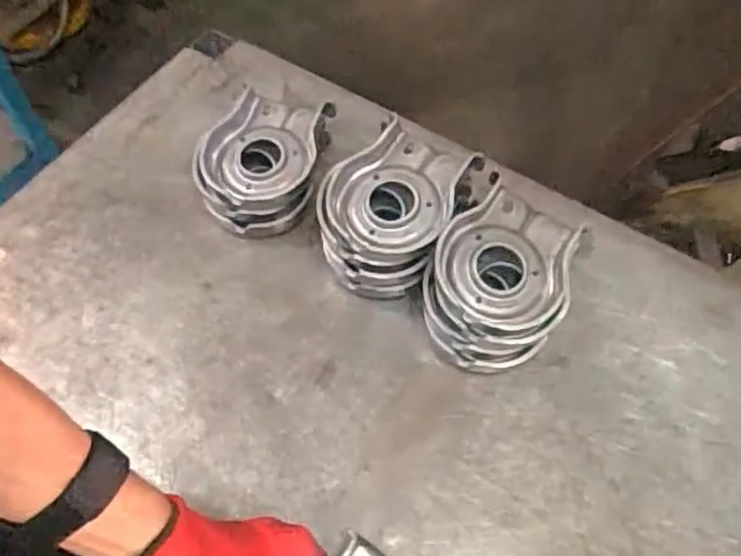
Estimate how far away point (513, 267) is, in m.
0.525
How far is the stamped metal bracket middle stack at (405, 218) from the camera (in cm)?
59.9
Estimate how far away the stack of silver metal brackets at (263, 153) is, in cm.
64.7
